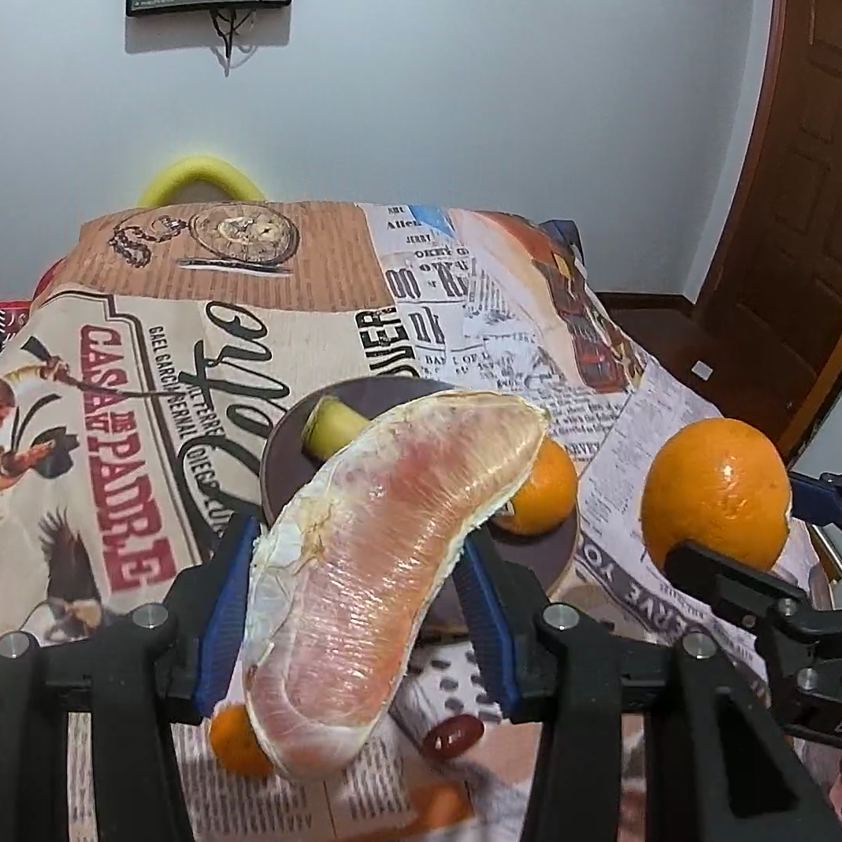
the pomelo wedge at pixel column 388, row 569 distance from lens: 4 inches
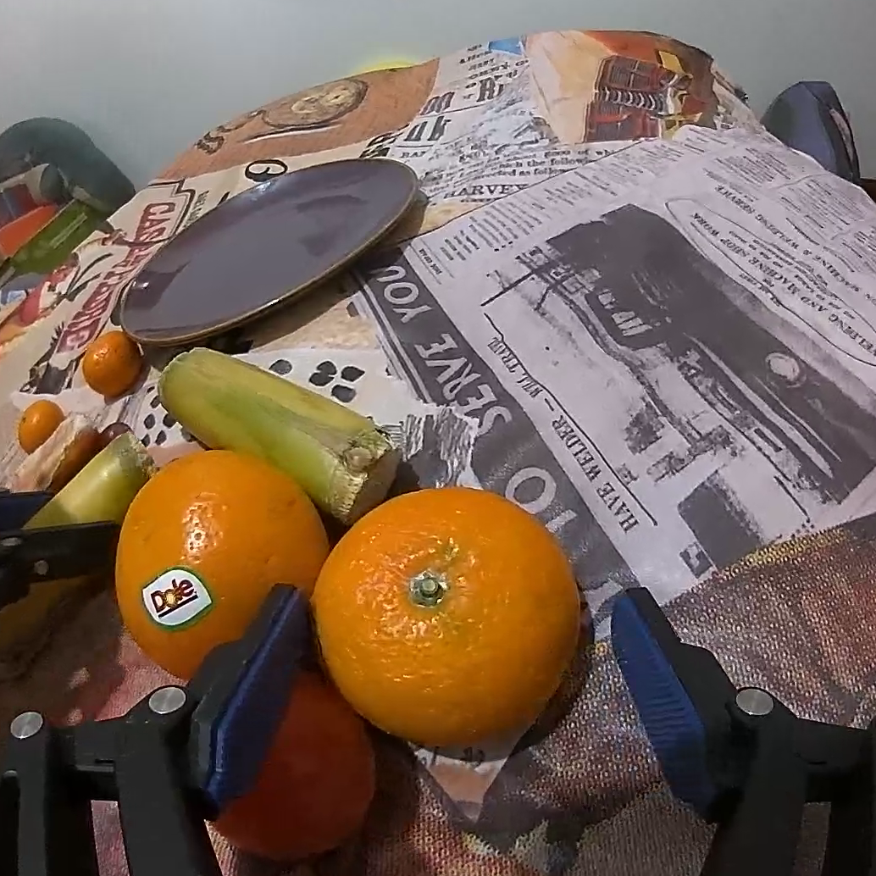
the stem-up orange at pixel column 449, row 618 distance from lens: 4 inches
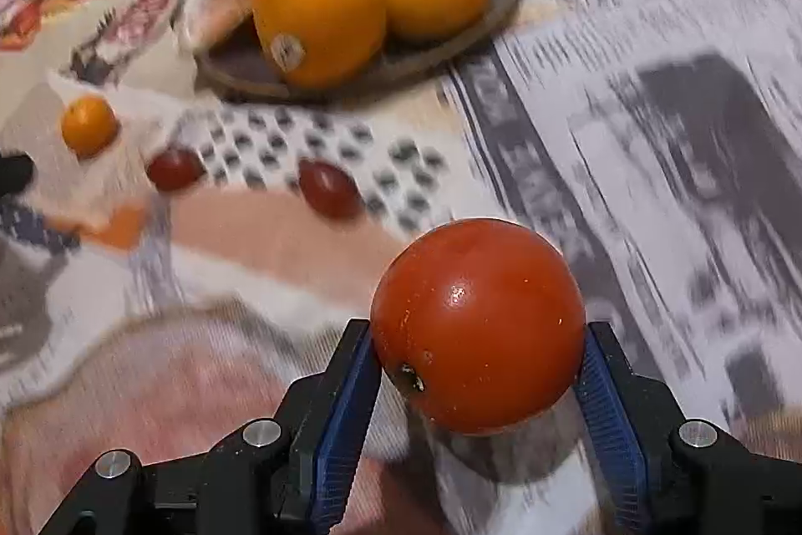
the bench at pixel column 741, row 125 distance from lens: 8 inches
